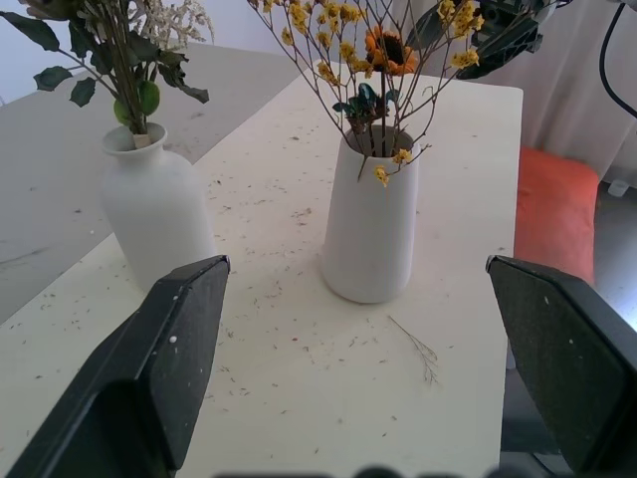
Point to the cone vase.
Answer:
(370, 228)

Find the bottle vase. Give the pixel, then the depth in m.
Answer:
(155, 214), 0.287 m

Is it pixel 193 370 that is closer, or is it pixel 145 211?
pixel 193 370

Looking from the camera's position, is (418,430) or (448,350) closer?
(418,430)

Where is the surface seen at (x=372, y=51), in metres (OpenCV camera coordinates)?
(0.031, -0.112, 0.231)

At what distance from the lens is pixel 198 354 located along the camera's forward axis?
79 mm

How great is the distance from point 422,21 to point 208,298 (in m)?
0.272

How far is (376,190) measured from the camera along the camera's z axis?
27.3cm

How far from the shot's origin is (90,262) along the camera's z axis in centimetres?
37.8

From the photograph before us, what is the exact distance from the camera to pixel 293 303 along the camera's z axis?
34.4cm

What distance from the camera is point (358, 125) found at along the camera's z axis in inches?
10.74

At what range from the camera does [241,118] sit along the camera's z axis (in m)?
0.600

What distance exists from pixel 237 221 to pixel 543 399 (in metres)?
0.374

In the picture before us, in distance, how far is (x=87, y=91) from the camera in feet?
0.889

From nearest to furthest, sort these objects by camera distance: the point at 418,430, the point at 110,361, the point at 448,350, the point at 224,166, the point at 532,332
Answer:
the point at 110,361 < the point at 532,332 < the point at 418,430 < the point at 448,350 < the point at 224,166

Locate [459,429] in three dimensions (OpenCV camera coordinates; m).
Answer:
(0.095, 0.129, 0.266)

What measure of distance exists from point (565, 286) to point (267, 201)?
393mm

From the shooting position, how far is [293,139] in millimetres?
553

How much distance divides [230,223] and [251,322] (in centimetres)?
13.1
